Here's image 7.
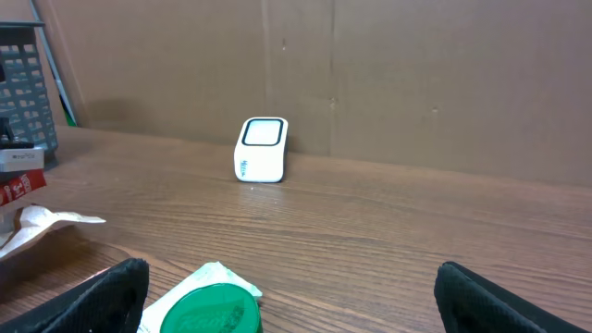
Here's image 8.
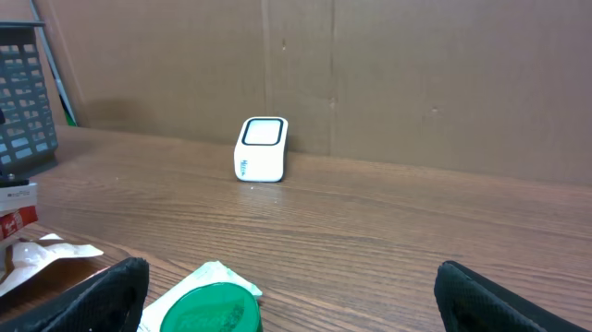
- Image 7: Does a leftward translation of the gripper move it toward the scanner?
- Yes
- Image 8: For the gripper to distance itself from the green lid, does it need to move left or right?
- Right
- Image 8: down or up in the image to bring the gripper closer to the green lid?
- Down
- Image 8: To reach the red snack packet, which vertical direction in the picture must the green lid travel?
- Up
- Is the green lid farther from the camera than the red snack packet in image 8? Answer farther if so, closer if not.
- Closer
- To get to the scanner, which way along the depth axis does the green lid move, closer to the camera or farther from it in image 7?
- Farther
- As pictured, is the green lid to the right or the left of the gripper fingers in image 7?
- Left
